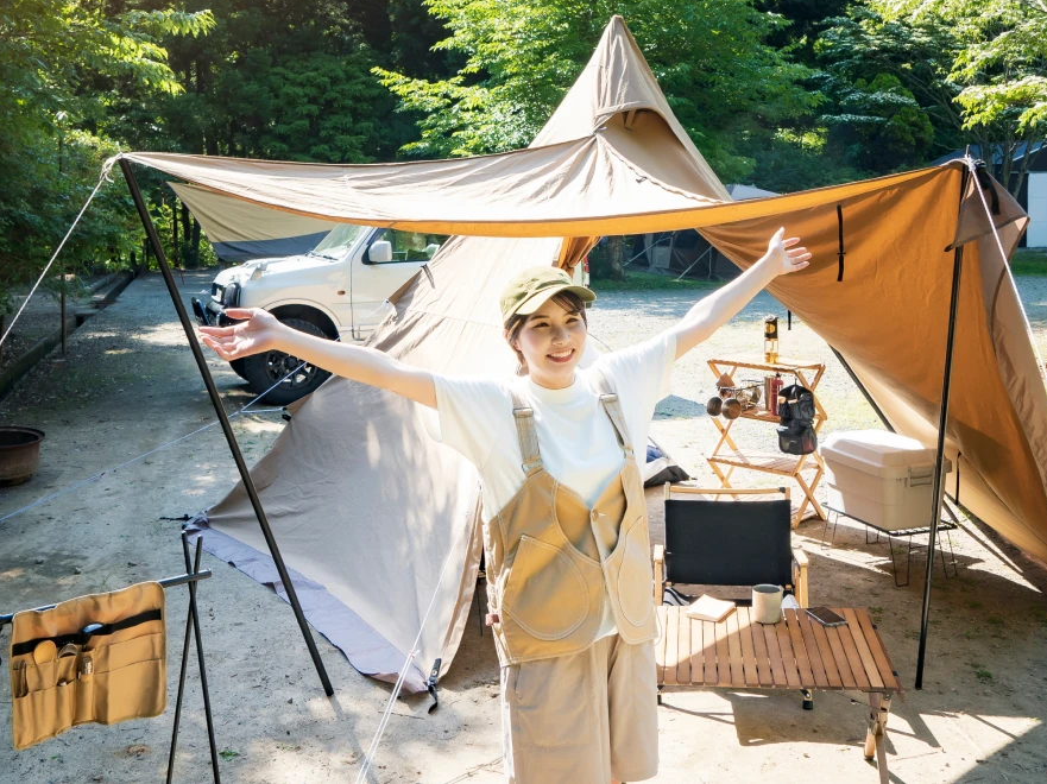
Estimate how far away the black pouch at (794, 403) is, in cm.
598.0
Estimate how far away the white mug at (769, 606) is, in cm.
427.3
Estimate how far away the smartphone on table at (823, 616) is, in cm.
431.6
